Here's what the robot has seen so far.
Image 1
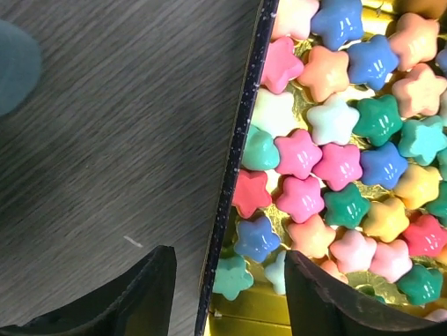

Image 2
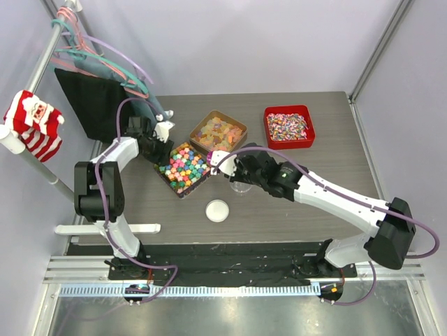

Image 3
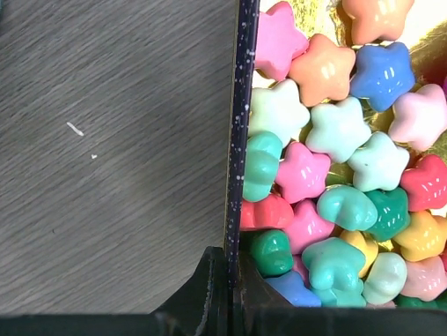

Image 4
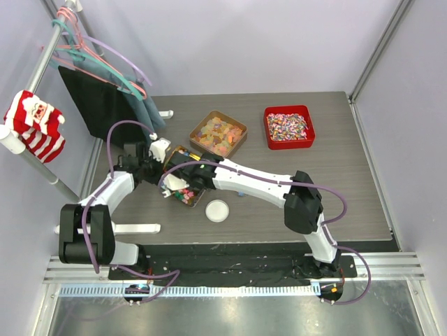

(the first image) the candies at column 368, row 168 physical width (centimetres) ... 2
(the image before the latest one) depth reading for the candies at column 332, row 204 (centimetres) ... 15
